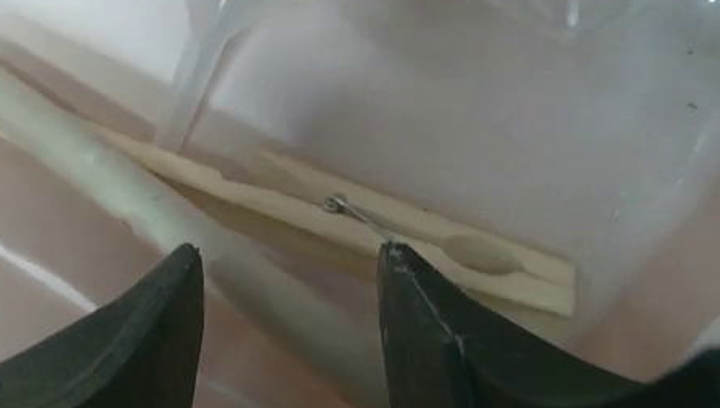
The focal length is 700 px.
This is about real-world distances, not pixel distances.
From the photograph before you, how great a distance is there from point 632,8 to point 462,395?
0.115m

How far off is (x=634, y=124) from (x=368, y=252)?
0.229ft

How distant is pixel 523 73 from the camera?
0.170 m

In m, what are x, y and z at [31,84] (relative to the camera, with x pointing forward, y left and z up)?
(0.201, 0.100, 0.036)

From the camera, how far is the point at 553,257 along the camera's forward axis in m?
0.179

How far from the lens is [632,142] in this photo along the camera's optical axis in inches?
6.71

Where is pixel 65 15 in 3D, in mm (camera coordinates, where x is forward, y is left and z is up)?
(191, 85, 54)

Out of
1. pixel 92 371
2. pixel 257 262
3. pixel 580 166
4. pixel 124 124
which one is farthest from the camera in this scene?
pixel 124 124

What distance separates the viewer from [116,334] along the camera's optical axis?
3.58 inches

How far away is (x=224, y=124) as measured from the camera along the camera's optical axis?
192 millimetres

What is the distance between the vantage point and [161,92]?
0.192 metres

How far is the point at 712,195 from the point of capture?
0.171 metres

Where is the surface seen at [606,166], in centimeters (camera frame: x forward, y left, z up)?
(17.4, -5.9, 0.9)

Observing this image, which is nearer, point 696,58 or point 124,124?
point 696,58

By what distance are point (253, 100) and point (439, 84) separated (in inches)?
1.99

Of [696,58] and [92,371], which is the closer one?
[92,371]

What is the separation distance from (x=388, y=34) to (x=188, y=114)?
0.061 meters

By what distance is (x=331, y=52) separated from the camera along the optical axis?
0.585ft

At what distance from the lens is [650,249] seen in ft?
0.587

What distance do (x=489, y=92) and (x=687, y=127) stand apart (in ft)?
0.148

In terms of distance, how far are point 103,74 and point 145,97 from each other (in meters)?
0.014

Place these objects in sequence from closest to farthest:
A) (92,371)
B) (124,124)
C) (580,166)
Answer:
1. (92,371)
2. (580,166)
3. (124,124)

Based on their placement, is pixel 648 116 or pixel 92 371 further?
pixel 648 116
